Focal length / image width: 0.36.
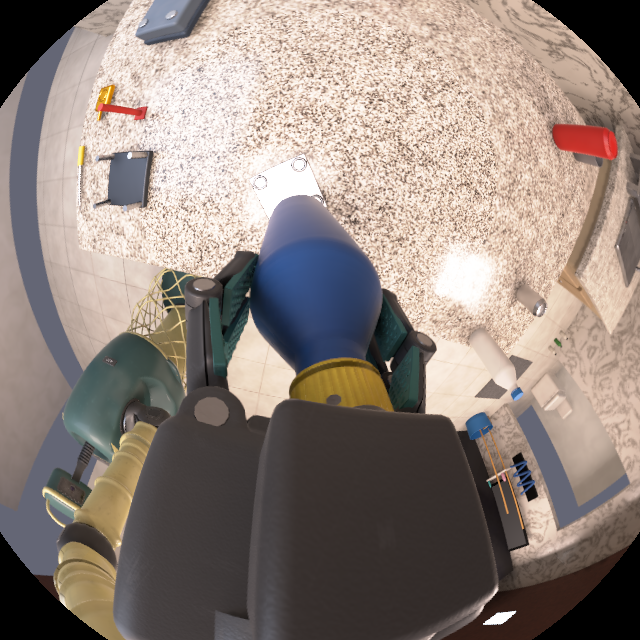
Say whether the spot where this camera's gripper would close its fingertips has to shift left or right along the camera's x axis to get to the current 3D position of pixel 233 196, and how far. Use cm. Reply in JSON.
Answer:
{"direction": "left", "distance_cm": 18.7}

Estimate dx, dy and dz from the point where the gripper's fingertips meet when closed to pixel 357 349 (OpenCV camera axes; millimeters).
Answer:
(21, 13, -52)

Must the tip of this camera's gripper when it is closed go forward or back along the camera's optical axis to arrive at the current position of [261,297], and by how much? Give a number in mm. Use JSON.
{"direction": "back", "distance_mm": 33}

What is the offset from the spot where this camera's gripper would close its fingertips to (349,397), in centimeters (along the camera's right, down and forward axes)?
(1.5, 2.3, -7.5)

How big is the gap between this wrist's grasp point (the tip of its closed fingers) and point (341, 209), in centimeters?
41.6

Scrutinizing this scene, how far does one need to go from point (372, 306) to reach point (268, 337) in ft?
0.164

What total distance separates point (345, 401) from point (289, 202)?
0.664 ft

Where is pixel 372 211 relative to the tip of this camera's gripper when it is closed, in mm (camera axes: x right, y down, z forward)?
(125, -241, 335)

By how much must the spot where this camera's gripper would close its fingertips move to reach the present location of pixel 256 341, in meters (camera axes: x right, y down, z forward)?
(-0.497, 0.173, 1.647)

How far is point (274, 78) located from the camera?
0.939 feet

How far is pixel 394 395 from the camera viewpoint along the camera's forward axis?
0.085m

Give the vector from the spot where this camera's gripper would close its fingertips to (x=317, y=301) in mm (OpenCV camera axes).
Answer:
(6, -5, -47)

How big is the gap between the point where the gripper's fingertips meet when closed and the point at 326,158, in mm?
430

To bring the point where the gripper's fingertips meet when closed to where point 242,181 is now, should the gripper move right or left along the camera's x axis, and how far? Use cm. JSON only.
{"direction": "left", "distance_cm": 16.3}

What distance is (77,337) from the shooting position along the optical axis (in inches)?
69.97

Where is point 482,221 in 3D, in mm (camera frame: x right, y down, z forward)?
(428, -259, 465)

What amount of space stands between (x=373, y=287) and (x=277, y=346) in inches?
2.04

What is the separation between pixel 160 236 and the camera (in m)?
0.479

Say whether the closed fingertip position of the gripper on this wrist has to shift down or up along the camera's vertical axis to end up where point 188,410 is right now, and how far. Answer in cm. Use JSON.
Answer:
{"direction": "down", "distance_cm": 2.2}

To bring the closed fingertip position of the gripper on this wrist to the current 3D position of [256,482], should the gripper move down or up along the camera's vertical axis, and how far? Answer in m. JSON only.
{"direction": "down", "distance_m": 0.030}
